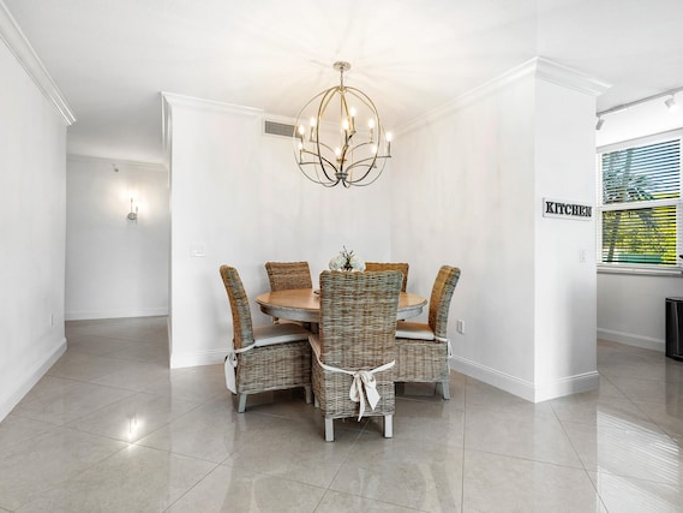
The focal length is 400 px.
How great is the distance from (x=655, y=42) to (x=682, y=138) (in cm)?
243

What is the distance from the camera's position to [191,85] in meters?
3.48

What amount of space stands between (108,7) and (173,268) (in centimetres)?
211

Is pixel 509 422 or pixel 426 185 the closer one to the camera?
pixel 509 422

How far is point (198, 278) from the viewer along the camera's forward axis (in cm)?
387

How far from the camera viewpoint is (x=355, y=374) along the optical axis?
7.54 ft

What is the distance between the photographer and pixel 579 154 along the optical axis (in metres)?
3.17

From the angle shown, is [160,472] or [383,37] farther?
[383,37]

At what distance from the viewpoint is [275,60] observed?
2.99 meters

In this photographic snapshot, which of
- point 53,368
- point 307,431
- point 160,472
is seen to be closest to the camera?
point 160,472

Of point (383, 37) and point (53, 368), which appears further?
point (53, 368)

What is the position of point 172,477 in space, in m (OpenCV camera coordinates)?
(-0.82, 1.07, 1.95)

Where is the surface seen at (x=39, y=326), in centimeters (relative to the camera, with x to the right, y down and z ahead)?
(-261, 60, 349)

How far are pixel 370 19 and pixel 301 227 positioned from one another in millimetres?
2358

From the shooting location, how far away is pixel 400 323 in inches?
121

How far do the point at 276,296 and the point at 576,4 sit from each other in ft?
8.99

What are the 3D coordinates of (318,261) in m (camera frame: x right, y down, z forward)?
(-0.25, 0.05, 4.49)

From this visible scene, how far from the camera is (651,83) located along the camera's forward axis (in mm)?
3277

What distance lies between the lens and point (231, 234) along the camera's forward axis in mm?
4005

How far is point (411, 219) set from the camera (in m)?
4.47

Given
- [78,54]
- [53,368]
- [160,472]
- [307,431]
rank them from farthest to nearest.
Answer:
[53,368] → [78,54] → [307,431] → [160,472]

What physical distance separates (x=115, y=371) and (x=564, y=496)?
3.58 m

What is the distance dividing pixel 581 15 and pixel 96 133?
17.2 feet
